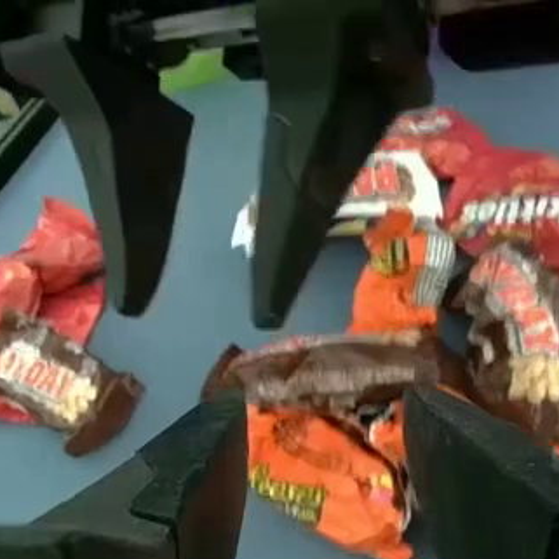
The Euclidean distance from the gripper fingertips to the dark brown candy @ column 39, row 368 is 0.179 m.
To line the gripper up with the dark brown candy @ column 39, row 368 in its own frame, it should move 0.114 m left and 0.050 m down.
